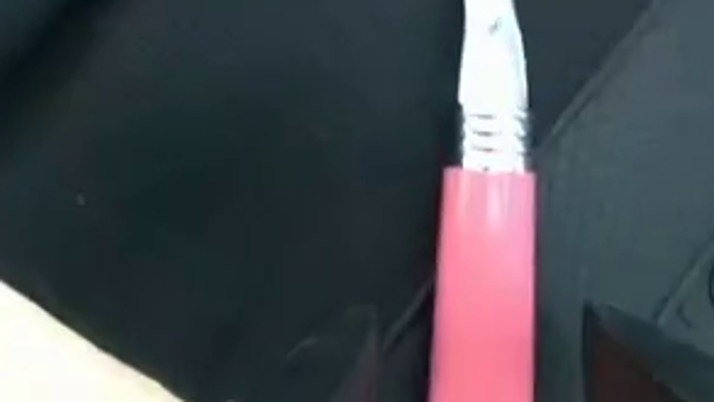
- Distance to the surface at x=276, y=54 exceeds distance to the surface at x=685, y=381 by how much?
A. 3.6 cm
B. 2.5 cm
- A
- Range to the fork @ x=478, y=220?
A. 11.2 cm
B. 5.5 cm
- A
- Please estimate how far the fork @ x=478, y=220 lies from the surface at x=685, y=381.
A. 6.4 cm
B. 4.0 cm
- B
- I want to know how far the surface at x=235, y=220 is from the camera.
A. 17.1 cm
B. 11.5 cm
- B
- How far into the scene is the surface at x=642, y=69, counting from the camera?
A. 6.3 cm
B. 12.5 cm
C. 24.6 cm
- B
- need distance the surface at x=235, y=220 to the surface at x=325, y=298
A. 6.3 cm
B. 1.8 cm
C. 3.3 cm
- B
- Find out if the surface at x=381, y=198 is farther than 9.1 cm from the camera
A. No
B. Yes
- B
